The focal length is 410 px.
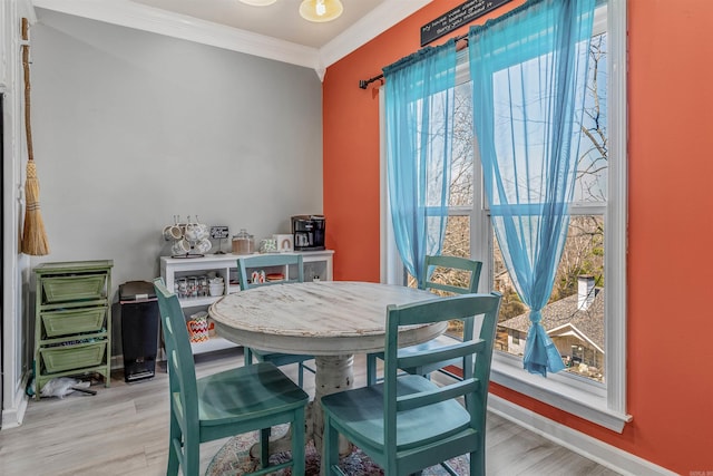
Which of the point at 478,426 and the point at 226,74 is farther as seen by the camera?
the point at 226,74

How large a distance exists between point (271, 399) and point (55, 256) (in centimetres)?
249

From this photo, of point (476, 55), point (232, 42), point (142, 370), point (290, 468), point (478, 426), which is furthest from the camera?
point (232, 42)

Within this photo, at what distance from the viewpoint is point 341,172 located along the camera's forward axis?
13.1 feet

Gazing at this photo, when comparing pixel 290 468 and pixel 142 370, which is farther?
pixel 142 370

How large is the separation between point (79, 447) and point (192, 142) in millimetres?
2421

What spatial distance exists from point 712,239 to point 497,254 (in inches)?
44.8

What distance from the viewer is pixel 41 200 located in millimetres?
3008

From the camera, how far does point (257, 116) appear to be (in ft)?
12.8

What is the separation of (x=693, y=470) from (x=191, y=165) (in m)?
3.76

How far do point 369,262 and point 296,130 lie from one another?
5.13ft

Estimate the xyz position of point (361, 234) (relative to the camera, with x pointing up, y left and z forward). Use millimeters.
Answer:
(30, -46, 3730)

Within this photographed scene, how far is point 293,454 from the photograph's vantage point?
1.56 meters

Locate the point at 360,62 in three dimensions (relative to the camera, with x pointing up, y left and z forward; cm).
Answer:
(157, -3, 368)

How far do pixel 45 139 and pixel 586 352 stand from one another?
3.84m

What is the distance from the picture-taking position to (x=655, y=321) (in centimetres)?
178

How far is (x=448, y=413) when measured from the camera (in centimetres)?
147

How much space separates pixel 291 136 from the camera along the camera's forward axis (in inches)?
162

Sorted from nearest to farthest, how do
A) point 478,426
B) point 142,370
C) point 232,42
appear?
point 478,426
point 142,370
point 232,42

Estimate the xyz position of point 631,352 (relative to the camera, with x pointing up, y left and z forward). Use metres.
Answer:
(-0.52, -1.24, 1.86)

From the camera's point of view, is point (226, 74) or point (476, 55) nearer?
point (476, 55)

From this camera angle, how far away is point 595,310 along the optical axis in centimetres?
213

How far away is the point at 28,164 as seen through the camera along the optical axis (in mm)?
2689
